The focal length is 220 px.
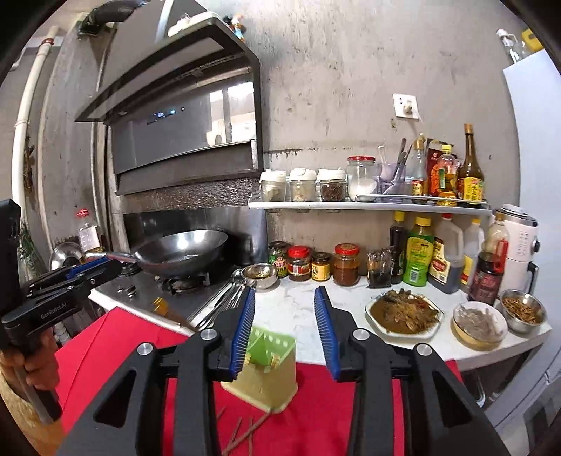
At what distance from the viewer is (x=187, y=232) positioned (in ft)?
2.85

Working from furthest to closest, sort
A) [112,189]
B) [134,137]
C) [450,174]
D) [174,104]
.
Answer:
[112,189]
[134,137]
[174,104]
[450,174]

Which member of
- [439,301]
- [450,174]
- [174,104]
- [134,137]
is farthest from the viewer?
[134,137]

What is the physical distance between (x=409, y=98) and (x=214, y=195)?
2.739ft

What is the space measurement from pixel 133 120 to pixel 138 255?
698 mm

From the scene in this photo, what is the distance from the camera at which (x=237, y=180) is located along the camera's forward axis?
31.32 inches

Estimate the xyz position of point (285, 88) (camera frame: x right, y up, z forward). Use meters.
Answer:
(0.009, 0.543, 0.640)

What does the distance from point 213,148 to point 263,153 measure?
198 mm

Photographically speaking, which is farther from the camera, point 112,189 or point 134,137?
point 112,189

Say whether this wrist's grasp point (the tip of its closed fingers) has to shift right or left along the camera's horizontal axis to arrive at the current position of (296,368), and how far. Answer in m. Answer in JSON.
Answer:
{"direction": "right", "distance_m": 0.027}

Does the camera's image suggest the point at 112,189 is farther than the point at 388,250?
Yes

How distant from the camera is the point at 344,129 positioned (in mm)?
638

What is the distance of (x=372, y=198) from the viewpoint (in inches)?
22.56

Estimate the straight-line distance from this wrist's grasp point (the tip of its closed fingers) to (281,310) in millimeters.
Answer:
507

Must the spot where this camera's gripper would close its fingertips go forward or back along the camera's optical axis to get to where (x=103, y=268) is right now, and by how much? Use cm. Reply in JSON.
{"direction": "forward", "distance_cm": 2.2}

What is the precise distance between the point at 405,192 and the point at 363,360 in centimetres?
63.1

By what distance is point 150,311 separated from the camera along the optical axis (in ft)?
1.85

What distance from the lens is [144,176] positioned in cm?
87.9

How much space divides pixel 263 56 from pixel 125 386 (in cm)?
94.5

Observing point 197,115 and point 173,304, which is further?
point 197,115

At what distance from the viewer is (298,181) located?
2.086ft

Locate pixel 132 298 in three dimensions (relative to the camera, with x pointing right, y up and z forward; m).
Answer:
(-0.549, -0.215, 0.629)

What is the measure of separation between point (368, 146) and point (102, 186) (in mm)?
1517

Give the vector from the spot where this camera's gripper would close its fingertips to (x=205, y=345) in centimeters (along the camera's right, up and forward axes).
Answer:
(-3.0, -0.3, -5.8)

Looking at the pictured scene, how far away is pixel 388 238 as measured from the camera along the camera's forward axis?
2.309 ft

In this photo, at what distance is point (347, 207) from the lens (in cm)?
59.2

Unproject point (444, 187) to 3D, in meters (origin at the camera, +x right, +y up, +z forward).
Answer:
(0.490, 0.158, 0.510)
